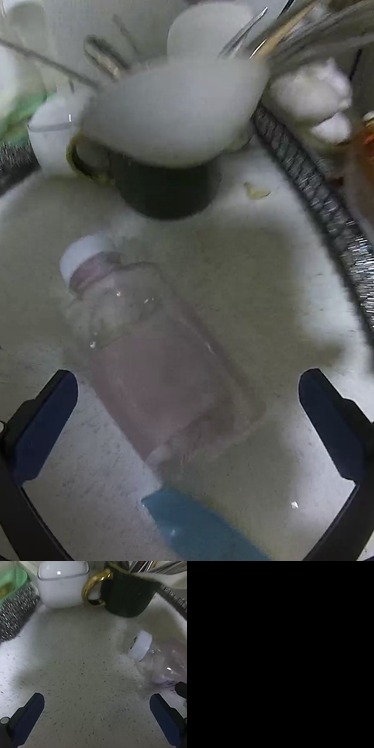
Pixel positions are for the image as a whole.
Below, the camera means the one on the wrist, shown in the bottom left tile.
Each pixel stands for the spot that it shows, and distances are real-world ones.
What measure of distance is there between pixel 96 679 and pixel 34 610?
0.147 m

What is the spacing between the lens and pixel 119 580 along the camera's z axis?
0.416 ft

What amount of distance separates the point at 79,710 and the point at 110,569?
16.8cm

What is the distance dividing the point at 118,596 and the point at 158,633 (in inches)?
3.45

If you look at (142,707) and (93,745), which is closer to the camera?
(93,745)

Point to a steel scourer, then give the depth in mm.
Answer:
(2, 624), 141 mm

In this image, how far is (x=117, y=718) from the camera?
131 mm

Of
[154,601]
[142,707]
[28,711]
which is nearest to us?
[28,711]

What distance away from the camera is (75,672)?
0.148 meters

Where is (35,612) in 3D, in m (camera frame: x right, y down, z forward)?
(-0.093, -0.068, 0.177)

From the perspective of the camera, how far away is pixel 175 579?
8.0cm

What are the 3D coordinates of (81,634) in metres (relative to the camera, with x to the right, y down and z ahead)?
(-0.016, -0.026, 0.167)

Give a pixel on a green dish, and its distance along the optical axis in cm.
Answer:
(20, 577), 16.5 cm

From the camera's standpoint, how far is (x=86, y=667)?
15.1 centimetres

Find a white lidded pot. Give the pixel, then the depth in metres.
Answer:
(63, 581), 0.133 metres

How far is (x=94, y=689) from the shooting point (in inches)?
5.61

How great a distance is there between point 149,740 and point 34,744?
0.146m

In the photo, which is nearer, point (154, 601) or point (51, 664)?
point (51, 664)

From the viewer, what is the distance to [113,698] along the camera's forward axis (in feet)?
0.458

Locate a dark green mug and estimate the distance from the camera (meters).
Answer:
(126, 597), 0.147 meters

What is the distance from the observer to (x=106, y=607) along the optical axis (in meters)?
0.180
